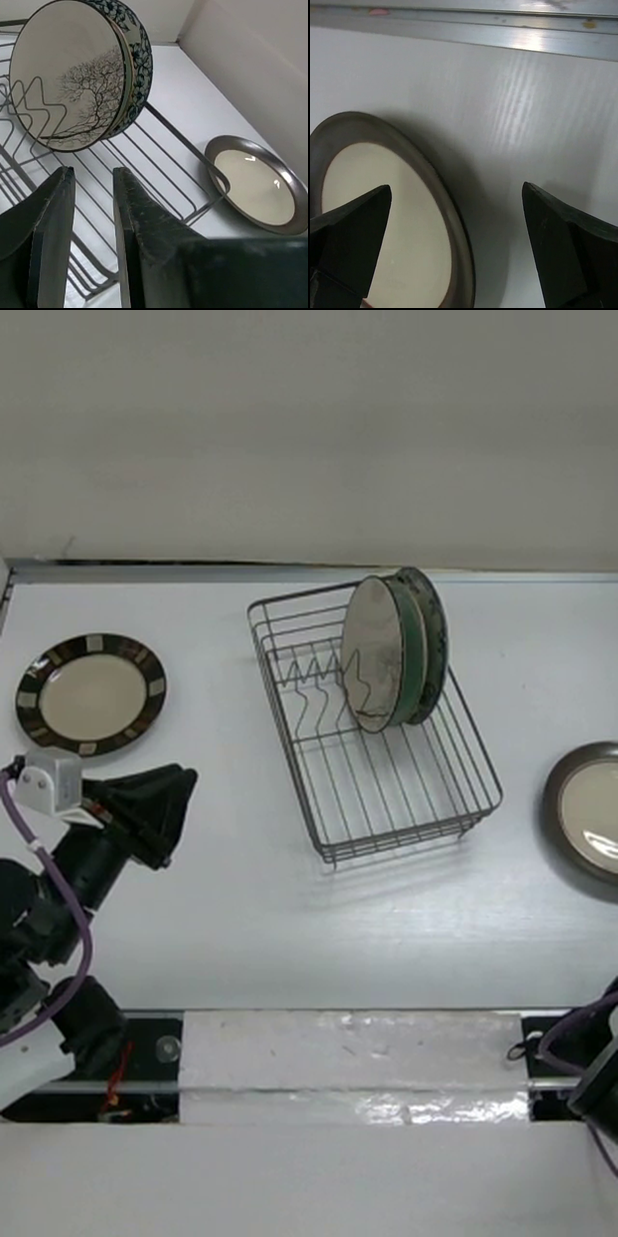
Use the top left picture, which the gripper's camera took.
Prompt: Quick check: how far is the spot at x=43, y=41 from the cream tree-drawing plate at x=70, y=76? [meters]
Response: Just about 0.067 m.

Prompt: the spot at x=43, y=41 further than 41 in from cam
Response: no

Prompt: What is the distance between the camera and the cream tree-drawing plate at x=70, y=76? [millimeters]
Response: About 531 mm.

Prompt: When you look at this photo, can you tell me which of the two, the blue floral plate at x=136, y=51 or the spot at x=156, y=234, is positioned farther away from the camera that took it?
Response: The blue floral plate at x=136, y=51, I'd say.

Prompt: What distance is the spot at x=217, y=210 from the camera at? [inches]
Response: That's 26.4 in.

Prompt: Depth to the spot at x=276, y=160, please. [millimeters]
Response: I'd estimate 806 mm.

